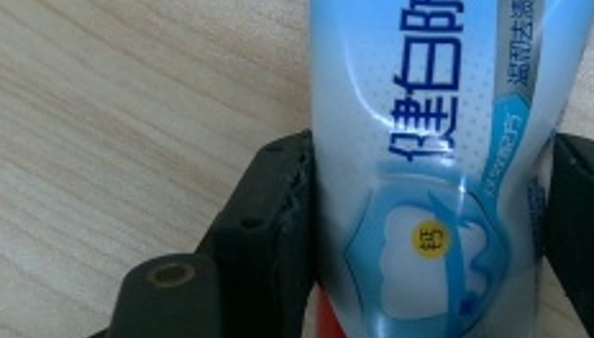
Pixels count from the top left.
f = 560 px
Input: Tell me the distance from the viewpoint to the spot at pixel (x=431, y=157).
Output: approximately 7.7 cm
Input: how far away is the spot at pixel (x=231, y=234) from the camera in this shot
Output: approximately 7.1 cm
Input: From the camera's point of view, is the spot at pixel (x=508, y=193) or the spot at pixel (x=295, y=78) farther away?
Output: the spot at pixel (x=295, y=78)
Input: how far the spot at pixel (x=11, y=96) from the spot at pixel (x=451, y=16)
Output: approximately 8.9 cm
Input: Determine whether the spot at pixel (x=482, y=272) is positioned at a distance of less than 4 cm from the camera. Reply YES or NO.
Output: NO
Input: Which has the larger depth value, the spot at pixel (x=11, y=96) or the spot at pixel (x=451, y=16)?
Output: the spot at pixel (x=11, y=96)
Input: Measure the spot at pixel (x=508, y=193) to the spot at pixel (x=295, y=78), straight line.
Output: approximately 5.1 cm
